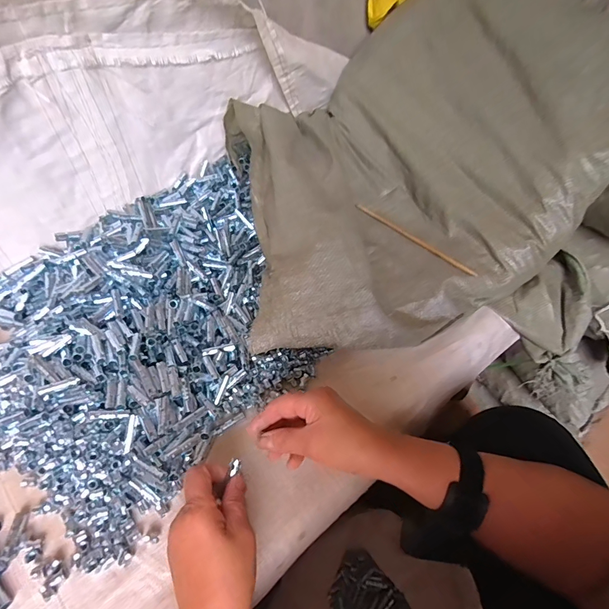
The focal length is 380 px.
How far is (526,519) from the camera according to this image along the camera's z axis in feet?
1.11

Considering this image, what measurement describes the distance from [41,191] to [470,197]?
1.992 feet

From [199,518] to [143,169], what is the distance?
51.9 cm

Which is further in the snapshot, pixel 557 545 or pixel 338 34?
pixel 338 34

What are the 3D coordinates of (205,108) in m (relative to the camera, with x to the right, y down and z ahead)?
(-0.155, -0.308, 0.619)

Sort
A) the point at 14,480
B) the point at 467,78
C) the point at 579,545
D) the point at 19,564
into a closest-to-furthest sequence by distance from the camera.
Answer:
the point at 579,545
the point at 19,564
the point at 14,480
the point at 467,78

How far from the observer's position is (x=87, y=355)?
0.46 metres

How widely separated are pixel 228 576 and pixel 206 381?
0.23 meters

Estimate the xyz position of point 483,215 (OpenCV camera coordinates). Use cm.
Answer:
(26.4, -13.0, 55.9)

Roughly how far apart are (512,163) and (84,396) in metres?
0.64

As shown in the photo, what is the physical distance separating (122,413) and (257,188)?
0.37 m

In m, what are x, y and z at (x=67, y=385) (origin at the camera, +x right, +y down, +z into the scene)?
(-0.277, 0.096, 0.444)

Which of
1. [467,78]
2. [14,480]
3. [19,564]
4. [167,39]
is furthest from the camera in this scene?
[467,78]

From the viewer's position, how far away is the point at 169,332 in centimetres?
51.1

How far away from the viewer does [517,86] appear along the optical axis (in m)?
0.56

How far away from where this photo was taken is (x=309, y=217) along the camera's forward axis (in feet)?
1.69

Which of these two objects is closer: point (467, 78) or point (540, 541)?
point (540, 541)

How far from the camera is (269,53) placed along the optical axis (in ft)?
1.91

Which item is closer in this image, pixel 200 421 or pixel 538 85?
pixel 200 421

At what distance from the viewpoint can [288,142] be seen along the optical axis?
0.61m

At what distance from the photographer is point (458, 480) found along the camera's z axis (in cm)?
32.0

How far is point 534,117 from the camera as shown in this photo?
21.00 inches

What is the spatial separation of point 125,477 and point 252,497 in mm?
138
